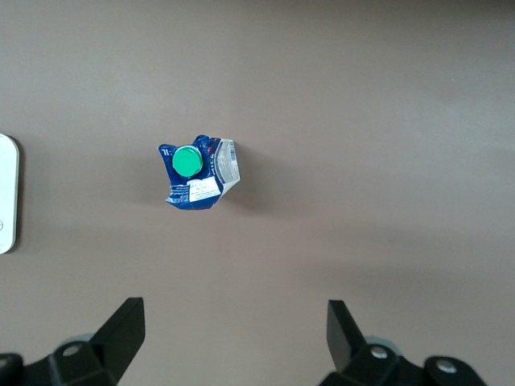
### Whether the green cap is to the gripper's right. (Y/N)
N

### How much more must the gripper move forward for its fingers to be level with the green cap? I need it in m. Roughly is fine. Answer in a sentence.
Ignoring sideways offset, the green cap is ahead of the fingertips along the approach axis by 0.18 m.

